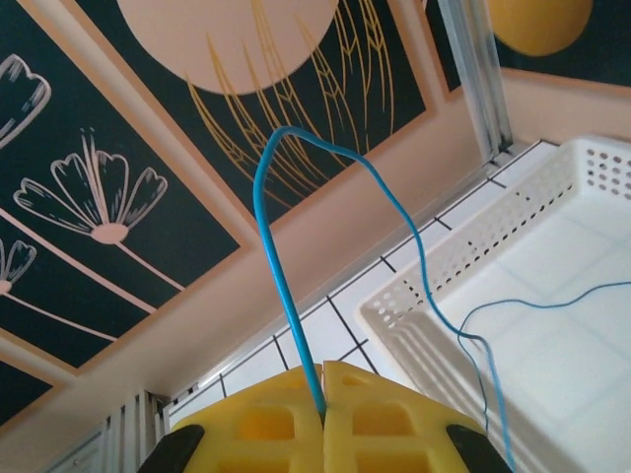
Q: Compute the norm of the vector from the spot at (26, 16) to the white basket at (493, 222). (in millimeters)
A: Best guess: 532 millimetres.
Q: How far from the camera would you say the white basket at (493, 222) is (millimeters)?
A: The depth is 454 millimetres.
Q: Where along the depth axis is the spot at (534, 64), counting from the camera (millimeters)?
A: 503 millimetres.
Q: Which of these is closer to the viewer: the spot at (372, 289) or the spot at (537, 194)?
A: The spot at (537, 194).
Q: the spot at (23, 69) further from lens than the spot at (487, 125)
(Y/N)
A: N.
